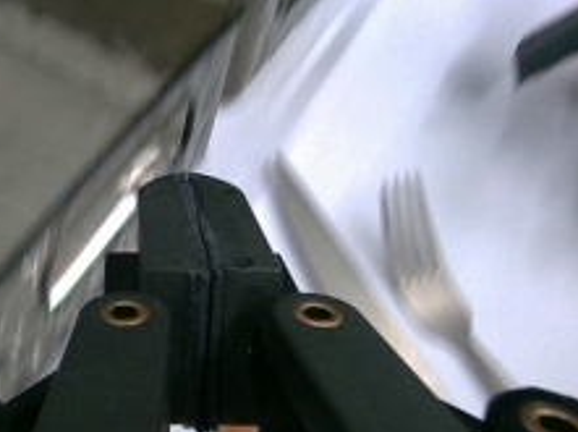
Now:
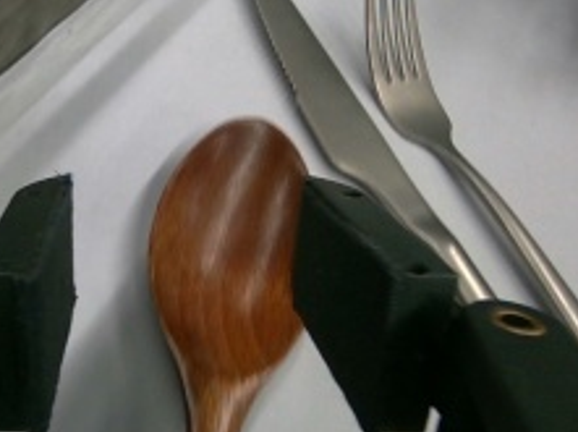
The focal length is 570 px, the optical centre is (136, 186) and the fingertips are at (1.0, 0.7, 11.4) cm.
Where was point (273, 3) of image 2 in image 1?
[303, 214]
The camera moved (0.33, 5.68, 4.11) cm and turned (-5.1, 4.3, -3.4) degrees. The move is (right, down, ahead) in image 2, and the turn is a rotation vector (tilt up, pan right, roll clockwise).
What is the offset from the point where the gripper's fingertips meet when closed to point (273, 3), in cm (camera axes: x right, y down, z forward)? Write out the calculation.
Same point in image 1: (303, 214)
Lens distortion: small
Without the rotation = (303, 214) rotated by (5.1, -4.3, 3.4) degrees = (257, 172)
Parallax in y = 172 − 3 = 169 px
Pixels from centre = 172 − 186 = -14 px
Depth = (focal length × move down − pixels from centre × move ahead) / parallax = (570 × 5.68 − (-14) × 4.11) / 169 = (3237.6 − (-57.54)) / 169 = 3295.14 / 169 = 19.5 cm
Right of the camera = (x − centre x) × depth / focal length = (273 − 136) × 19.5 / 570 = 4.7 cm
Down from the camera = (y − centre y) × depth / focal length = (3 − 186) × 19.5 / 570 = -6.3 cm
Offset = (right, down, depth) − fingertips = (4.7, -6.3, 19.5) − (1.0, 0.7, 11.4) = (3.7, -7.0, 8.1) cm
Between the fingers? no
